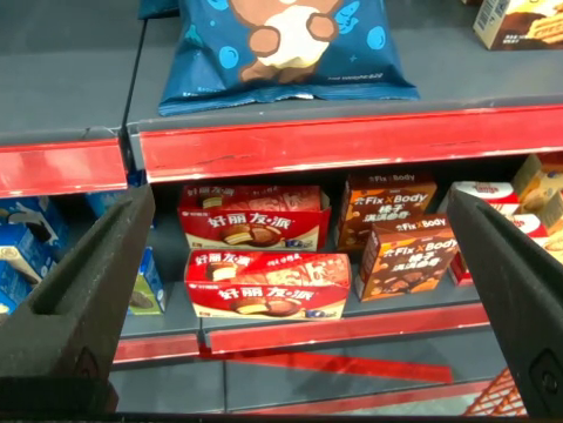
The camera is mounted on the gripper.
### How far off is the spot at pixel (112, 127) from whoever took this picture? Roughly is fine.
0.30 metres

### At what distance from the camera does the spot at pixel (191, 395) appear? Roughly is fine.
0.96 metres

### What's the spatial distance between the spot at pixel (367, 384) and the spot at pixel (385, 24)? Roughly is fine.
1.01 metres

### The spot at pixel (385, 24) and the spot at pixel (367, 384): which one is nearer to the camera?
the spot at pixel (385, 24)

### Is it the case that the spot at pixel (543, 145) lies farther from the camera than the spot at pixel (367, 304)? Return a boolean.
false

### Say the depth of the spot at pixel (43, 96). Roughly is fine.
0.33 metres

